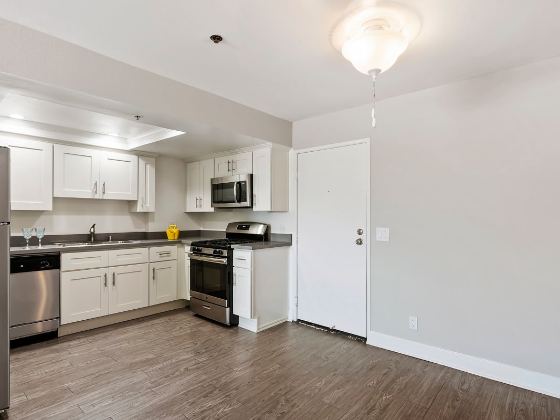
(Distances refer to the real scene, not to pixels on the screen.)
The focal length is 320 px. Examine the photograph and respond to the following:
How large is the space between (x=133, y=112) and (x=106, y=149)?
1.72 metres

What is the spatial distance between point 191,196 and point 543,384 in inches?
178

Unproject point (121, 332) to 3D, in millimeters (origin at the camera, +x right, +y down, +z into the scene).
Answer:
(-1744, 1347, 3561)

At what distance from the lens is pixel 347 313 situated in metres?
3.41

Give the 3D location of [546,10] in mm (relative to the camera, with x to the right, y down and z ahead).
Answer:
(1505, -1126, 1744)

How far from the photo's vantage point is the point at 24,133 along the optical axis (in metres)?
3.46

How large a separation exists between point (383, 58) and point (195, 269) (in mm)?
3263

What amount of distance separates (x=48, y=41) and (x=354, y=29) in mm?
1974

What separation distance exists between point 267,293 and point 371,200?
5.21 ft

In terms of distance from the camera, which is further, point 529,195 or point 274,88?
point 274,88

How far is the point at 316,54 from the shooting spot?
2309mm

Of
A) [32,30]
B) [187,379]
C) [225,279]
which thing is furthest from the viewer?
[225,279]

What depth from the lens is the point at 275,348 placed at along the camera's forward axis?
309 centimetres

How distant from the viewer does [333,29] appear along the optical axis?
6.51 feet

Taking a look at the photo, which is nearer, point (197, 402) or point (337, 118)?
point (197, 402)

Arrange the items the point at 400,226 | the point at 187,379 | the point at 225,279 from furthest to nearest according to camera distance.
the point at 225,279
the point at 400,226
the point at 187,379

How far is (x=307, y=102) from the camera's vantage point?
327 centimetres

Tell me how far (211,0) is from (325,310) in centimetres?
308

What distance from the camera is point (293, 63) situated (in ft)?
8.05

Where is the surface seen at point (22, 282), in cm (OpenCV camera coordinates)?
(-248, 70, 315)

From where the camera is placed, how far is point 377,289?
10.4ft

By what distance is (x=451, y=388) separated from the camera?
2.37m

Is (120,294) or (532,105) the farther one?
(120,294)
